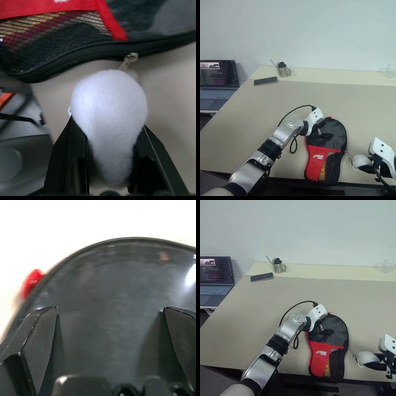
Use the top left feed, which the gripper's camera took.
- Calculate the distance from the white ball charm seen at 108,118 to the surface at 58,52. No need to be exact.
- approx. 4 in
- Find the depth of the surface at 10,163. No need to be exact.
- approx. 10 in
- Tell me which of the surface at 58,52 and the surface at 89,94 is more distant from the lens.
- the surface at 58,52
